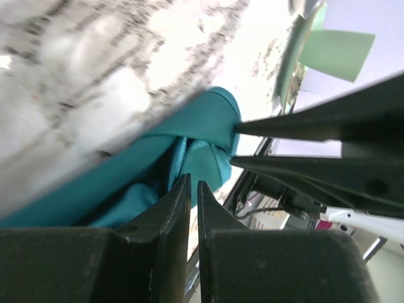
the napkin at x=208, y=128 approach-axis distance ahead of gripper (cm) ... 2.6
the napkin at x=208, y=128 lateral offset from jaws (cm; use signs: + is right) ... 0.9
